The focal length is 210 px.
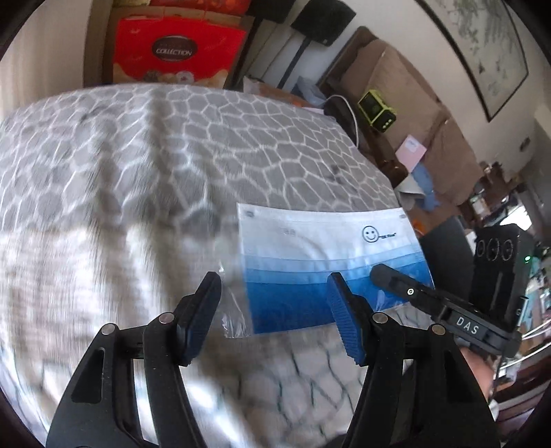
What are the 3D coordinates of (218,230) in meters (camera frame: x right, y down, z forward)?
(-0.038, 0.006, 0.142)

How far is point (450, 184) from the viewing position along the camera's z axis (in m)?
1.214

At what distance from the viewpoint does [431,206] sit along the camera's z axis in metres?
0.838

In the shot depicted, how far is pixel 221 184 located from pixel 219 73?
0.464 metres

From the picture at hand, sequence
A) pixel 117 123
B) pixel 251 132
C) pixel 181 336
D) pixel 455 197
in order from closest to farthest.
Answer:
pixel 181 336 → pixel 117 123 → pixel 251 132 → pixel 455 197

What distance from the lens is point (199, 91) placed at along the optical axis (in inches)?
8.67

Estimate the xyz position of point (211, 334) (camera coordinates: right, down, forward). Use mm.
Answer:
(-35, 64, 106)

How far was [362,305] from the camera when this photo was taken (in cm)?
8.4

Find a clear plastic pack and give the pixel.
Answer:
(310, 241)

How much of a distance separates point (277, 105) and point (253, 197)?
0.190 m

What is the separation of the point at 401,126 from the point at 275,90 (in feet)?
1.964

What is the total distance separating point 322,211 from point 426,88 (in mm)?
1195

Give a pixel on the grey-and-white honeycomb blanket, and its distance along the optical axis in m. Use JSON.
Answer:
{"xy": [172, 145], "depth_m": 0.162}

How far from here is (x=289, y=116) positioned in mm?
277

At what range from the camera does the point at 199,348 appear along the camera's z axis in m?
0.072

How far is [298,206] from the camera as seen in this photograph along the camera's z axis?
188 mm

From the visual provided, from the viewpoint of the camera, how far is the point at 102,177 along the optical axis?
115mm

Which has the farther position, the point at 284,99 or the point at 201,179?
the point at 284,99

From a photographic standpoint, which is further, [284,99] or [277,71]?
[277,71]
